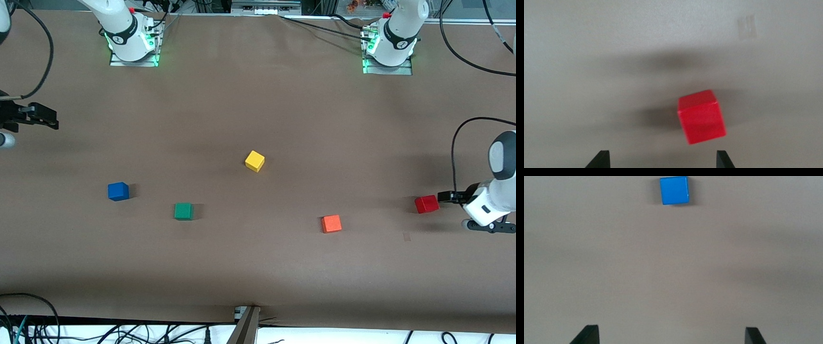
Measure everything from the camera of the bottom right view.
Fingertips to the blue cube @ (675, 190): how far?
It measures 33.4 centimetres.

